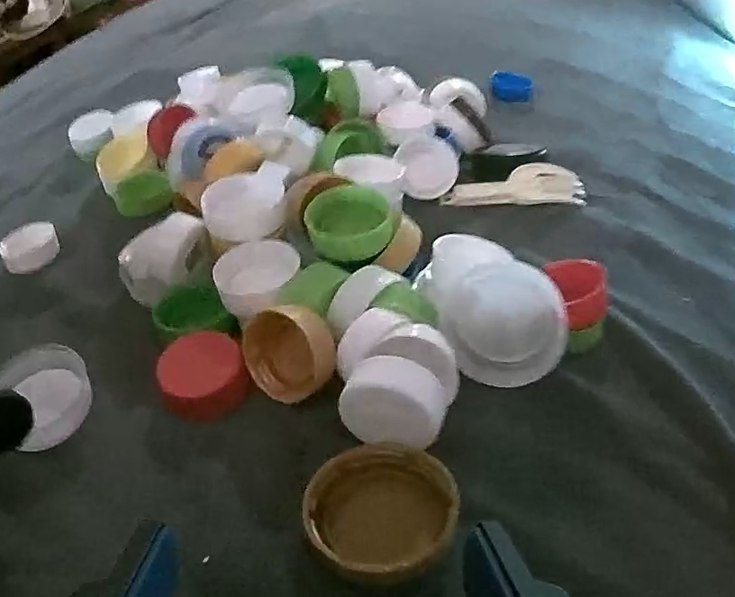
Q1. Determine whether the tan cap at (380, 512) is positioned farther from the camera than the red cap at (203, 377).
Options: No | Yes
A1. No

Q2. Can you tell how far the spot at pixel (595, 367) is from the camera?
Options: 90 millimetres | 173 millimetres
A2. 173 millimetres

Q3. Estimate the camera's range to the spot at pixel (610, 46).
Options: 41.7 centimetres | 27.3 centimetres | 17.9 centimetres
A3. 41.7 centimetres

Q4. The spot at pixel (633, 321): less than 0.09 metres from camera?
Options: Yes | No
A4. No

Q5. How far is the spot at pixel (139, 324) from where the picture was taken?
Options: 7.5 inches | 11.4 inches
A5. 7.5 inches

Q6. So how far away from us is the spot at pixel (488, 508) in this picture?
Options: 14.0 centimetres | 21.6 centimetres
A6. 14.0 centimetres

